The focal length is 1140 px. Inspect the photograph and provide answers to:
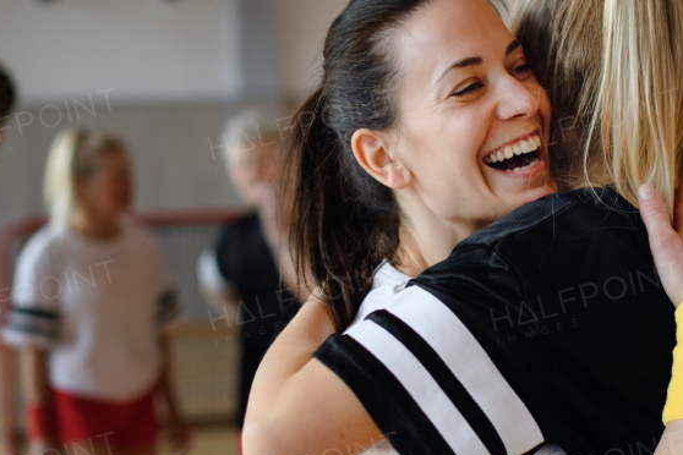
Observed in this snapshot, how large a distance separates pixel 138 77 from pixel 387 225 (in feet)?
30.7

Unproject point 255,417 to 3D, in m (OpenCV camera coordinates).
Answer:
(-0.07, 0.16, 0.98)

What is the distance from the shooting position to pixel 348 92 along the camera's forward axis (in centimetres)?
119

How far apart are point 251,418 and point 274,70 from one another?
378 inches

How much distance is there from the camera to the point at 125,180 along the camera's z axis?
3.71 meters

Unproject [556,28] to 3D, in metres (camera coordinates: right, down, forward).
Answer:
(0.22, -0.20, 1.15)

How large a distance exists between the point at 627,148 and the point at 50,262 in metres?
2.79

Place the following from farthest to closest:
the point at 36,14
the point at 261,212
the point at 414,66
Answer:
1. the point at 36,14
2. the point at 261,212
3. the point at 414,66

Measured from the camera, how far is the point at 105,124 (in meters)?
10.2

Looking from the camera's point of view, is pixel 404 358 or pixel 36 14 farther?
pixel 36 14

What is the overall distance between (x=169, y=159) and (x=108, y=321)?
6998 millimetres

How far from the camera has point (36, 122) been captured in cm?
1009

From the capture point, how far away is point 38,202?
1022cm

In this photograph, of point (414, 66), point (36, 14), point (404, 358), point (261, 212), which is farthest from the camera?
point (36, 14)

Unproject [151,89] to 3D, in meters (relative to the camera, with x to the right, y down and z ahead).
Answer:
(-1.66, -1.22, 10.38)

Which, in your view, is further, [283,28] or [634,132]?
[283,28]

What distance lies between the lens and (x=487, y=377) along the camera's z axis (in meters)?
0.93

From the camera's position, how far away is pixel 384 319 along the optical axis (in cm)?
94

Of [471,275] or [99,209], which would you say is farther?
[99,209]

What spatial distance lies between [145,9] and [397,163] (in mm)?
9540

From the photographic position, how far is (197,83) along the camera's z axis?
34.3ft

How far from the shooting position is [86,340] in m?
3.52

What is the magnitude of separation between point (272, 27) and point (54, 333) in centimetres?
719
